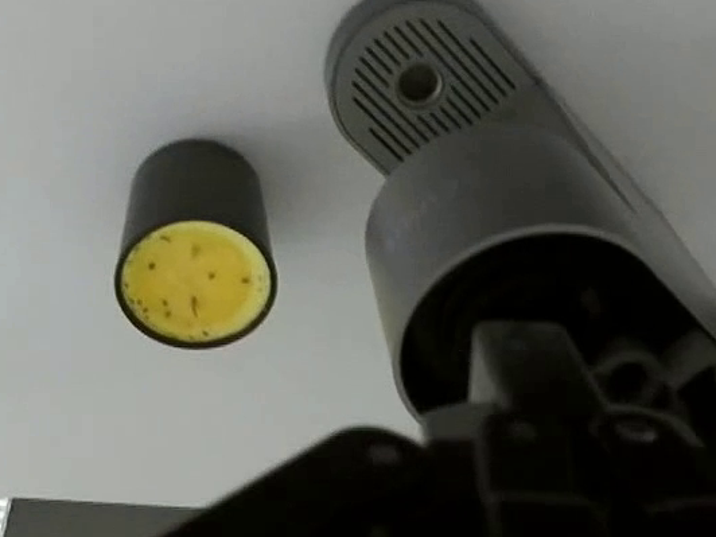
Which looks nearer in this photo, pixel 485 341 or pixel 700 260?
pixel 485 341

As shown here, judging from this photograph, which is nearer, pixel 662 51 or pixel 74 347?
pixel 662 51

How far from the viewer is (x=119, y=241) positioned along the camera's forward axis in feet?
2.133

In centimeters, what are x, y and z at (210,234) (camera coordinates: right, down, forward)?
(-8.1, -1.8, 54.3)

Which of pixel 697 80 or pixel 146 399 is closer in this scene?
pixel 697 80

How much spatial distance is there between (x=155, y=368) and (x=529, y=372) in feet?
1.938

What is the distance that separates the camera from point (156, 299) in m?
0.562

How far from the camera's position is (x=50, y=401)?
0.716 metres

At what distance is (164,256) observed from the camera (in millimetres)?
547

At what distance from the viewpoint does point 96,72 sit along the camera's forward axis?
1.923ft

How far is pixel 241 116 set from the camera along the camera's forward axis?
0.614 m

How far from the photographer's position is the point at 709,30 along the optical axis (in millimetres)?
619

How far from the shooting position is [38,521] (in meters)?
1.275

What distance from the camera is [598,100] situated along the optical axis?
637 mm

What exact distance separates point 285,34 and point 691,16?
0.820ft

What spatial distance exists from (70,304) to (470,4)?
331mm

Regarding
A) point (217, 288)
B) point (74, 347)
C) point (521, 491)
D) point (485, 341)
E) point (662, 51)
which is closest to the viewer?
point (521, 491)

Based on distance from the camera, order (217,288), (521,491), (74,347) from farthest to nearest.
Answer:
(74,347)
(217,288)
(521,491)

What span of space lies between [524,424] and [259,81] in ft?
1.637

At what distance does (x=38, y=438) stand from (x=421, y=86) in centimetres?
39.0

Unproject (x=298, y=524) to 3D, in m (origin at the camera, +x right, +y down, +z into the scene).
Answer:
(-0.006, 0.027, 0.106)

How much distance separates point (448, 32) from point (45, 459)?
440 mm

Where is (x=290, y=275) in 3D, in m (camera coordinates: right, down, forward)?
(-0.047, 0.005, 0.681)
